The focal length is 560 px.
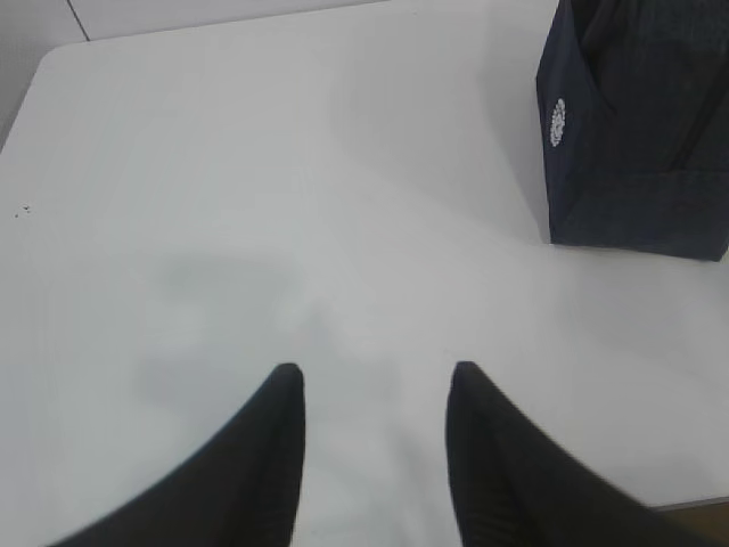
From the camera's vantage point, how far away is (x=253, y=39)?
64.1cm

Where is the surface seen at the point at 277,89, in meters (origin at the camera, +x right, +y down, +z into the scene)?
(-0.090, -0.171, 0.582)

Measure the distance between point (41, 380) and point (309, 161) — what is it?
0.896 feet

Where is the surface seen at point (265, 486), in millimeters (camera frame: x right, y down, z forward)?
(-14, 33, 81)

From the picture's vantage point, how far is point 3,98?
647mm

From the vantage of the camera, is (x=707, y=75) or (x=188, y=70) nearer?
(x=707, y=75)

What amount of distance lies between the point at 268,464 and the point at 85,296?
41.3 centimetres

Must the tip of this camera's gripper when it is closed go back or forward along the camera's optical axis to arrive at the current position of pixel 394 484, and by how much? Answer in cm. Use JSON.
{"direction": "forward", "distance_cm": 21.7}

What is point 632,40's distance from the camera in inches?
12.06

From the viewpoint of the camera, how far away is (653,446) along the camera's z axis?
338 mm

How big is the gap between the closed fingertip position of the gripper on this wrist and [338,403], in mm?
260

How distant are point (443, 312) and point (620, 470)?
5.71 inches

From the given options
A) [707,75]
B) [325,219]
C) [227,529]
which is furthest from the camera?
[325,219]

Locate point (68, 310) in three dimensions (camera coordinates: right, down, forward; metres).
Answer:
(-0.228, 0.043, 0.435)

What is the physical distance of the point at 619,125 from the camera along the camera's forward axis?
0.338 metres

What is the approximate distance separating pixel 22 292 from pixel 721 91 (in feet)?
1.648

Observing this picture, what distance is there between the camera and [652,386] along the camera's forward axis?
0.360m

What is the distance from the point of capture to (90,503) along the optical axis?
346 millimetres

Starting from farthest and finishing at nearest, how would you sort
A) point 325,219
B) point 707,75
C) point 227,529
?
point 325,219 > point 707,75 > point 227,529

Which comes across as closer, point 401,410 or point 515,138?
point 401,410

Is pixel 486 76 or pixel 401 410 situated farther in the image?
pixel 486 76

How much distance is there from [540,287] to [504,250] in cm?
4.1

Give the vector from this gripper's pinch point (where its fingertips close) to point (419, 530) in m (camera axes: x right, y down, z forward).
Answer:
(0.029, 0.125, 0.201)

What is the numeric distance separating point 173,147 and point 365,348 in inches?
11.36

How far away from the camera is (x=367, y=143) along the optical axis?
52.0cm

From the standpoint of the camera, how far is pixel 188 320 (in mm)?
420

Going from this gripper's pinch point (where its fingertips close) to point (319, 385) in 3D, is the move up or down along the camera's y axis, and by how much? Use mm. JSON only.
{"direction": "down", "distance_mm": 57}
